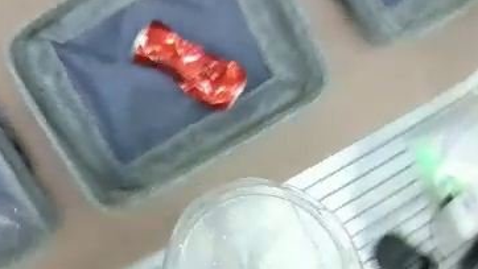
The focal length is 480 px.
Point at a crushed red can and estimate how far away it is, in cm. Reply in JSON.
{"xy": [213, 81], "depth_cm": 50.2}
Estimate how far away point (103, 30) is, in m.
0.501
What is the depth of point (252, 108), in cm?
55.8
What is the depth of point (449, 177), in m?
0.767
